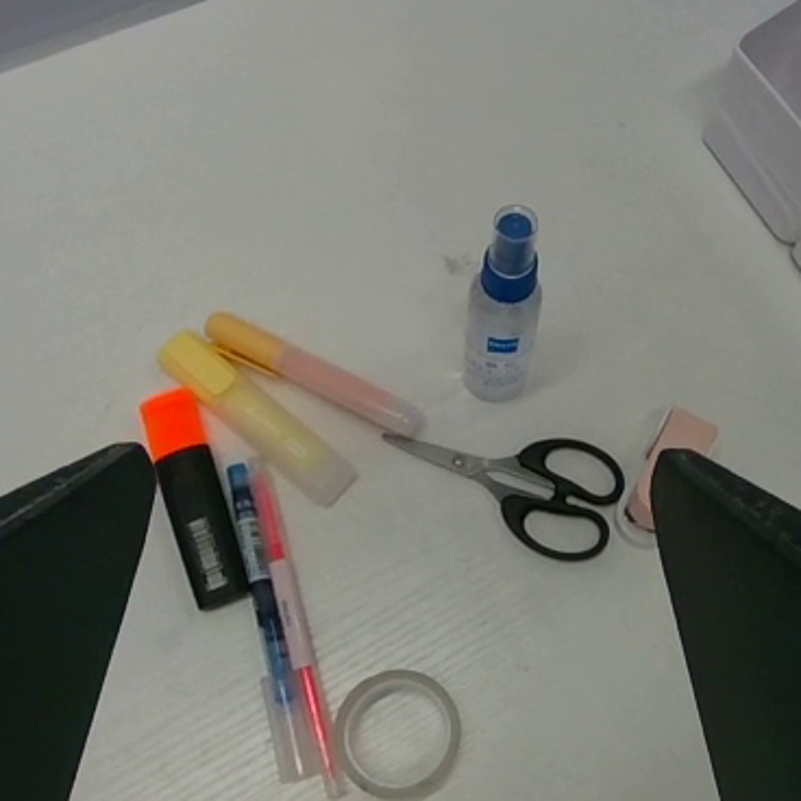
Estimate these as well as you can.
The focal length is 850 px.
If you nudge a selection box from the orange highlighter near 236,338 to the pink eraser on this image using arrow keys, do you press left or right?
Right
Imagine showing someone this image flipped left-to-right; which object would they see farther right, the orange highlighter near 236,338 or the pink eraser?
The orange highlighter
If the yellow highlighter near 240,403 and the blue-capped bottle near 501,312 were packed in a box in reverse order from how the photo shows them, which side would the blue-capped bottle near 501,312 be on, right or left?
Left
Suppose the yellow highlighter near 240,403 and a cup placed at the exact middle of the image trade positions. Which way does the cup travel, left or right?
Left
